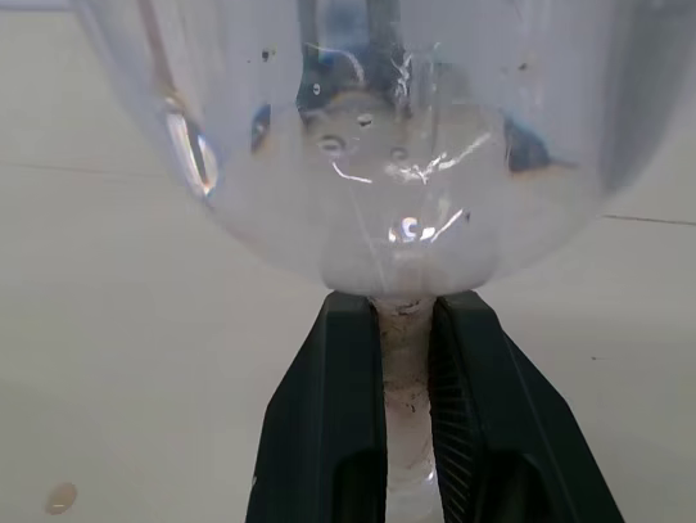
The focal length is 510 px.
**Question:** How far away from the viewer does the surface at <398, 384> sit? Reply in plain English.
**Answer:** The distance between the lens and the surface at <398, 384> is 84 mm.

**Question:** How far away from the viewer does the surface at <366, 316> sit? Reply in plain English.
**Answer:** The distance between the lens and the surface at <366, 316> is 76 mm.

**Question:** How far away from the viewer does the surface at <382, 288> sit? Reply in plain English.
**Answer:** The distance between the lens and the surface at <382, 288> is 82 mm.

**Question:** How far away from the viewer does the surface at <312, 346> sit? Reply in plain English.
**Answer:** The distance between the lens and the surface at <312, 346> is 72 mm.

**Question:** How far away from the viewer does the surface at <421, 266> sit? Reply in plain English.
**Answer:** The distance between the lens and the surface at <421, 266> is 84 mm.

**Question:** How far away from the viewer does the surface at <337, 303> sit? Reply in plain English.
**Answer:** The distance between the lens and the surface at <337, 303> is 79 mm.

